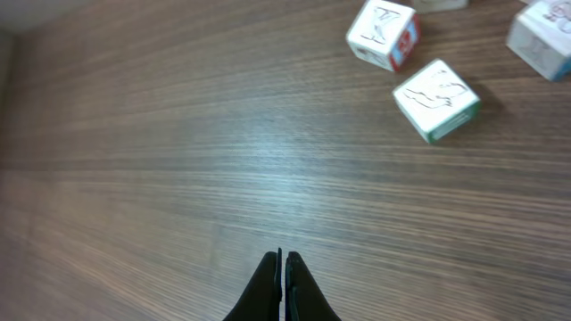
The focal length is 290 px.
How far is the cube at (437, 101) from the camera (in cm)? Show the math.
Actual size ≈ 3.8 cm
Edges: (416, 73), (457, 127)
Apparent size = √((457 - 416)² + (127 - 73)²) = 68 px
Distance from the camera = focal length · actual size / apparent size = 290 · 3.8 / 68 = 16.2 cm
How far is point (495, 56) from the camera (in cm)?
16.8
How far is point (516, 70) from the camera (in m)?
0.162
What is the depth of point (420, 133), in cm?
17.6
